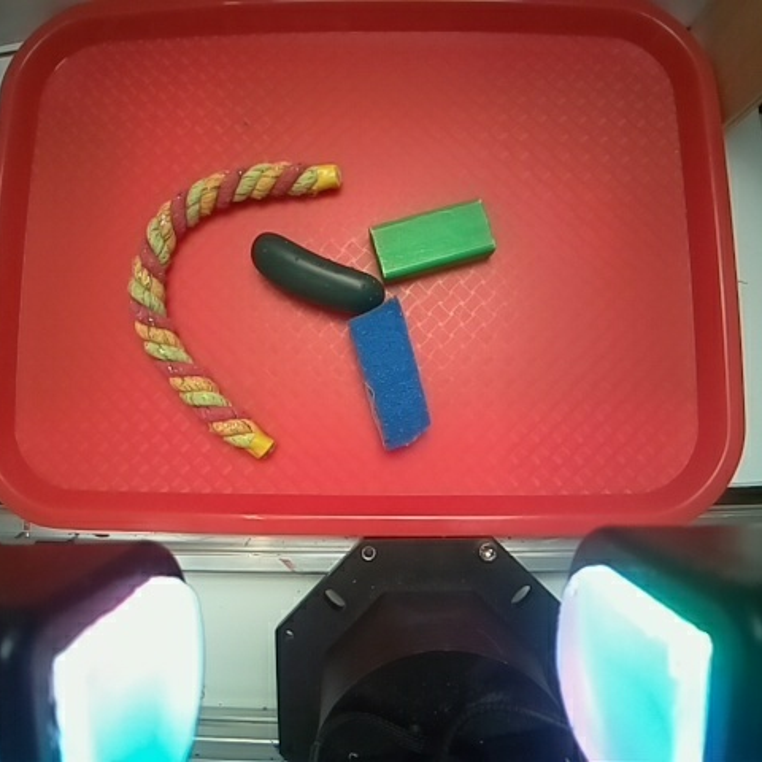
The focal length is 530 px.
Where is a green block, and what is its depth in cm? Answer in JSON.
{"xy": [431, 238], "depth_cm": 26.8}
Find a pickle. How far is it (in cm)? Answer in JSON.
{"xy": [313, 272], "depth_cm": 26.0}
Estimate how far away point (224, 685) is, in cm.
27.4
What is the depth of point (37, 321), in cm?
28.8
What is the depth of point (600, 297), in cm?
27.9
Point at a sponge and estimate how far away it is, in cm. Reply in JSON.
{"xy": [391, 372], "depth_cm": 25.9}
